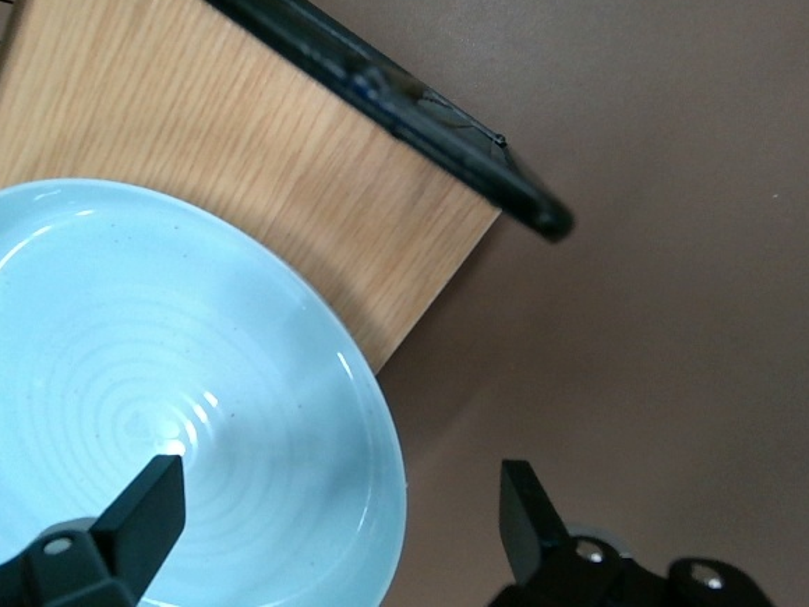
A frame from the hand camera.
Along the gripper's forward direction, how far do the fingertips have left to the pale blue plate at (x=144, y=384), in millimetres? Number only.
24
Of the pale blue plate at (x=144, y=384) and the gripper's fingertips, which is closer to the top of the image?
the pale blue plate at (x=144, y=384)
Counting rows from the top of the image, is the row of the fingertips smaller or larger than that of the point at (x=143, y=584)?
smaller
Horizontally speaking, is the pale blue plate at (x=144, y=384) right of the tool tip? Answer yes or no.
no
